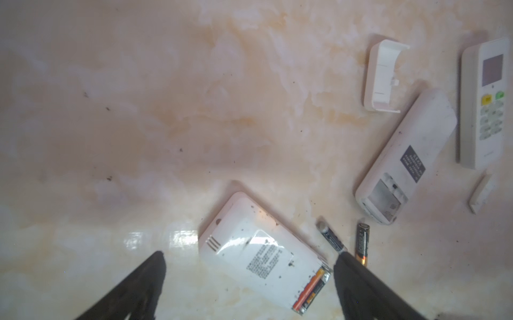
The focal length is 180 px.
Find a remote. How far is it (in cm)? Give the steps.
Position in the image: (258, 249)
Edge pixels: (242, 285), (287, 228)
Size in pixels = √((287 − 242)² + (285 − 228)²) = 73 px
True size ≈ 5.6 cm
Distance from the camera = focal length × true size / size in pixels = 180 × 5.6 / 73 = 13.8 cm
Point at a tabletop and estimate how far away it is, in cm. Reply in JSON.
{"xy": [166, 111], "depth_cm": 11.9}
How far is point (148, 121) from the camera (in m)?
0.12
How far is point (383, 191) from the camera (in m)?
0.17
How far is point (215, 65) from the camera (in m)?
0.12
